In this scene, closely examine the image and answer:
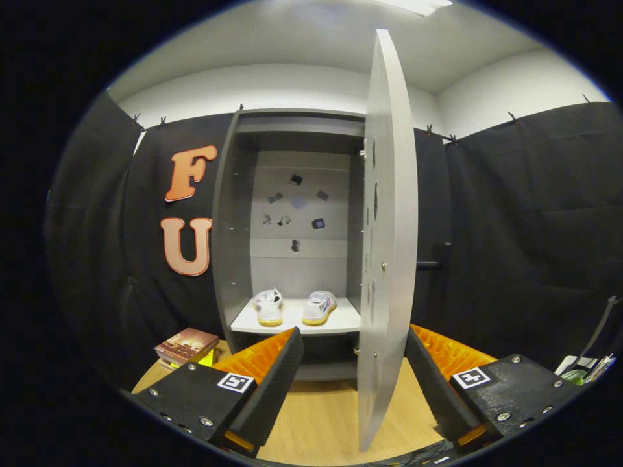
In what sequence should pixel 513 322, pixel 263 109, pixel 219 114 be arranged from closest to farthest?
pixel 263 109
pixel 513 322
pixel 219 114

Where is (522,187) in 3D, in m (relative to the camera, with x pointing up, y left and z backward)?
(0.270, -0.937, -0.589)

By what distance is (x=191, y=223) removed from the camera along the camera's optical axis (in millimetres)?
814

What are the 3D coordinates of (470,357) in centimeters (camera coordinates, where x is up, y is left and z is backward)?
(-7.4, -7.7, -6.8)

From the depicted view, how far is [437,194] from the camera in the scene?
3.283ft

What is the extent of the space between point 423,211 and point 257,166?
834 mm

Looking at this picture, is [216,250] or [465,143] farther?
[465,143]

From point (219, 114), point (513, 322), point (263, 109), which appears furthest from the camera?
point (219, 114)

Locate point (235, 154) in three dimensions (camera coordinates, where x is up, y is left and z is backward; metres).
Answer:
(0.233, 0.205, -0.495)

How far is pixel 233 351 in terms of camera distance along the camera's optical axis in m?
0.440

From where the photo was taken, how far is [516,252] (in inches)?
24.73

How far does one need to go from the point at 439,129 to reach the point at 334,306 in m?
1.934

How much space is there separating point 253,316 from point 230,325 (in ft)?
0.258

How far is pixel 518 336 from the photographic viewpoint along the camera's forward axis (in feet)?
1.665

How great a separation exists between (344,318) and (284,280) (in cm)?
30.6

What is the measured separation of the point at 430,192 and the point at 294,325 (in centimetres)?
100.1

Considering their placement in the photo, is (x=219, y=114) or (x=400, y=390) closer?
(x=400, y=390)

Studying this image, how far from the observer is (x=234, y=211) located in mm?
574

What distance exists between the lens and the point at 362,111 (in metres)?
1.330

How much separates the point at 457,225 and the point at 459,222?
0.071 feet

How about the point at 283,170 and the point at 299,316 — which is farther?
the point at 283,170

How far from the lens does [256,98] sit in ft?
3.970

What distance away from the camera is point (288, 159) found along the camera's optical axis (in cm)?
78.8
